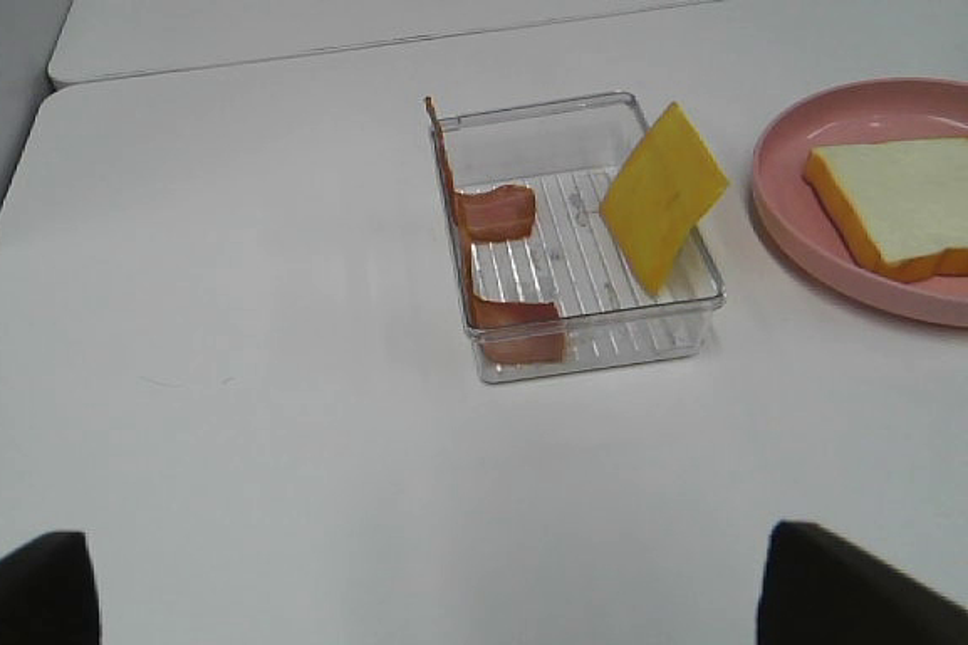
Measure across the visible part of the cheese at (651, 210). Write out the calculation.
Physical size ≈ 7.9 cm
Edges: (624, 253), (700, 136)
Size in pixels = √((700 - 624)² + (253 - 136)²) = 140 px
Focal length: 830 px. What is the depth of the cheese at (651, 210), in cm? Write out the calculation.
Depth = focal length · physical size / size in pixels = 830 · 7.9 / 140 = 46.8 cm
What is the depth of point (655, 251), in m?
0.475
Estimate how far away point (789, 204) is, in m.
0.520
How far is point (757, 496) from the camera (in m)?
0.398
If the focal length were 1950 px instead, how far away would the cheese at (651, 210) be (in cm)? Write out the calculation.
Depth = focal length · physical size / size in pixels = 1950 · 7.9 / 140 = 110.0 cm
